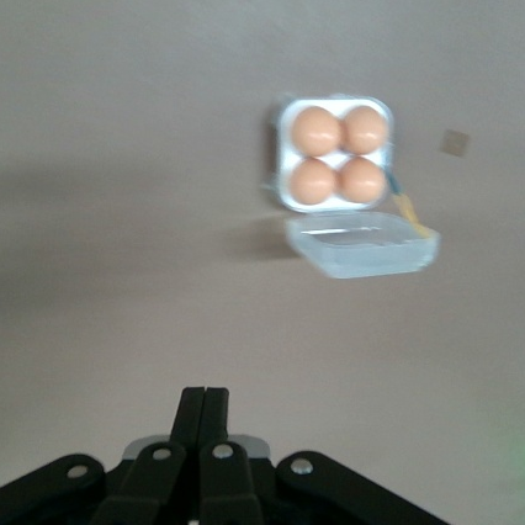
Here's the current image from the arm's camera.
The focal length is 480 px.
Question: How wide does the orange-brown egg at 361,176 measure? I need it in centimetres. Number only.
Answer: 4.0

